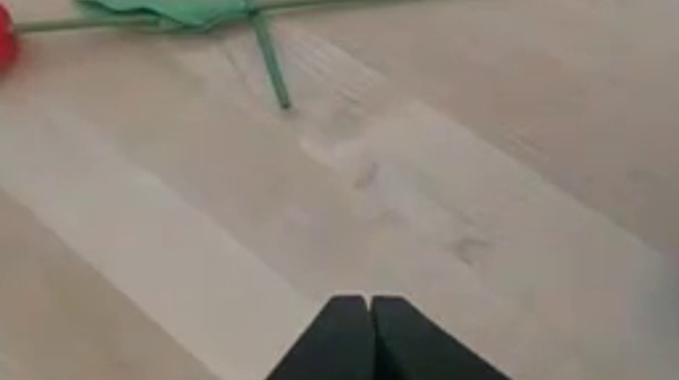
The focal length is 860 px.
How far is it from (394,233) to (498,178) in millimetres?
47

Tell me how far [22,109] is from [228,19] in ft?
0.34

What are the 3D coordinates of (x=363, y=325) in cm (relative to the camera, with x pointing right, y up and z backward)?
(0.2, -1.5, -9.5)

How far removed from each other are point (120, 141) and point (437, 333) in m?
0.31

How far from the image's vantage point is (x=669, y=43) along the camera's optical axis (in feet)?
1.18

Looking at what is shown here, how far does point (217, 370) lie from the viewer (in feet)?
1.09

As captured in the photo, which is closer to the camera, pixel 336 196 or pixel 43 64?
pixel 336 196

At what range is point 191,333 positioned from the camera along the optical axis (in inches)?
13.38

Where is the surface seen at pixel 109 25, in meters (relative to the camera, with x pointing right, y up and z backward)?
(-0.110, 0.079, -0.402)

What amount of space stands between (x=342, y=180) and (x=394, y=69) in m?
0.06

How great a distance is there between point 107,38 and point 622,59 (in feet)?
0.76

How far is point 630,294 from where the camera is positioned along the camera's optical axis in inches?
12.77

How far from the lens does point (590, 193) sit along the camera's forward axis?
341mm

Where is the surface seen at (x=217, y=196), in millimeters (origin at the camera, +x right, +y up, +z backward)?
(-52, -3, -361)

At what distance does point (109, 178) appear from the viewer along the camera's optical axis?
371mm

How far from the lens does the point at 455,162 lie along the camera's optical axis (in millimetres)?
353

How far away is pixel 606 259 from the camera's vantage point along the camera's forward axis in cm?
33.0

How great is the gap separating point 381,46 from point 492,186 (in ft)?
0.27

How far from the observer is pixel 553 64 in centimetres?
36.4
